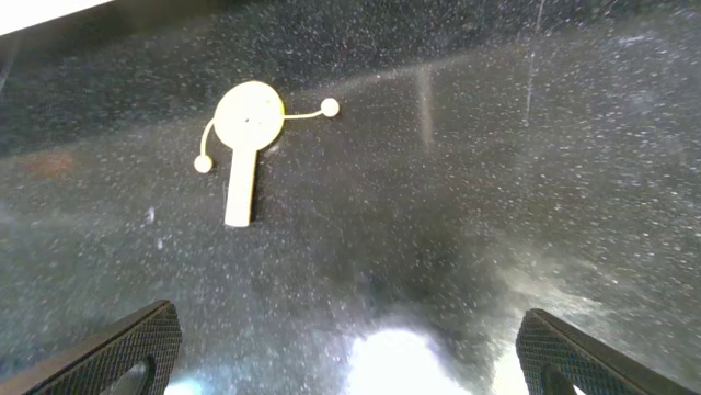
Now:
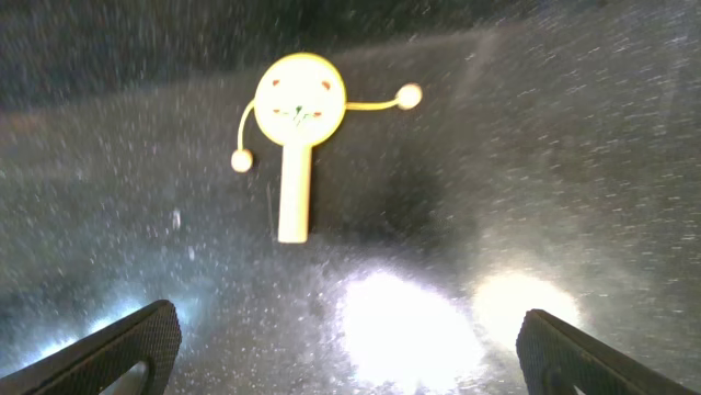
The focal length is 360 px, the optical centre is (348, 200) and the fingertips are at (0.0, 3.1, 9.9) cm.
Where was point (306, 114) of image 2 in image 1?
[251, 124]
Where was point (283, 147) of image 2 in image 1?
[233, 150]
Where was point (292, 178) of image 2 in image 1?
[237, 172]
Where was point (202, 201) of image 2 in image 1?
[171, 199]
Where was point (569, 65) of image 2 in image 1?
[451, 78]
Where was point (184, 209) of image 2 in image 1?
[157, 206]
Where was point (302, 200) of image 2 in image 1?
[247, 191]
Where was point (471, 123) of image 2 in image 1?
[379, 125]
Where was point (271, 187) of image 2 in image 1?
[226, 185]
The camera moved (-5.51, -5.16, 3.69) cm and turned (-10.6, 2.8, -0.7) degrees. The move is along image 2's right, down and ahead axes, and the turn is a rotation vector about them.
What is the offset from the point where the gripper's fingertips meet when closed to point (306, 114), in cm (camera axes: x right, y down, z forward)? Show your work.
Match in image 1: (251, 124)
Lens distortion: small
Corrected for the turn = (251, 124) rotated by (10.6, -2.8, 0.7) degrees = (227, 48)
Shift in x = 227 - 306 = -79 px
Pixels from centre = 227 - 348 = -121 px
Depth = (focal length · move right - pixels from centre · move ahead) / shift = (360 · (-5.51) - (-121) · 3.69) / (-79) = (-1983.6 - (-446.49)) / (-79) = -1537.11 / (-79) = 19.5 cm
Right of the camera = (x - centre x) · depth / focal length = (306 - 348) · 19.5 / 360 = -2.3 cm
Down from the camera = (y - centre y) · depth / focal length = (114 - 200) · 19.5 / 360 = -4.7 cm
Offset = (right, down, depth) - fingertips = (-2.3, -4.7, 19.5) - (0.0, 3.1, 9.9) = (-2.3, -7.8, 9.6) cm
Would closing now pinch that exact spot? no
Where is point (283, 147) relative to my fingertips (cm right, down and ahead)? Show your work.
Match in image 1: (233, 150)
Lens distortion: small
Corrected for the turn = (233, 150) rotated by (10.6, -2.8, 0.7) degrees = (209, 76)
Shift in x = 209 - 283 = -74 px
Pixels from centre = 209 - 348 = -139 px
Depth = (focal length · move right - pixels from centre · move ahead) / shift = (360 · (-5.51) - (-139) · 3.69) / (-74) = (-1983.6 - (-512.91)) / (-74) = -1470.69 / (-74) = 19.9 cm
Right of the camera = (x - centre x) · depth / focal length = (283 - 348) · 19.9 / 360 = -3.6 cm
Down from the camera = (y - centre y) · depth / focal length = (147 - 200) · 19.9 / 360 = -2.9 cm
Offset = (right, down, depth) - fingertips = (-3.6, -2.9, 19.9) - (0.0, 3.1, 9.9) = (-3.6, -6.0, 10.0) cm
Would closing now pinch that exact spot? no
